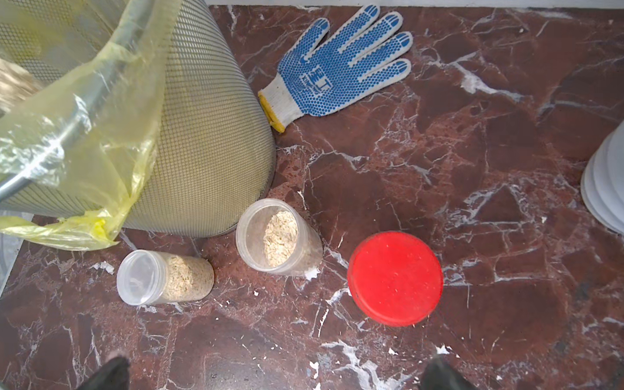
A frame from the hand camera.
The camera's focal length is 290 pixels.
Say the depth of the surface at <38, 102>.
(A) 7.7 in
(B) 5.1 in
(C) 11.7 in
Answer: B
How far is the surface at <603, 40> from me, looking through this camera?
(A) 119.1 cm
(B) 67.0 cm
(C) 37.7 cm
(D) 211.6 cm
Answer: C
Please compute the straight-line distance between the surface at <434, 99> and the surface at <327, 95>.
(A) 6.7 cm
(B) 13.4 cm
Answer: B
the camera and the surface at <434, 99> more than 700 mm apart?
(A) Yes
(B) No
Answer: B
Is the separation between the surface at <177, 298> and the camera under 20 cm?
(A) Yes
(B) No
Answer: B
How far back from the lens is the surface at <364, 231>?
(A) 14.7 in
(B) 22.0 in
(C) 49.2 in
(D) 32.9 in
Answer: A
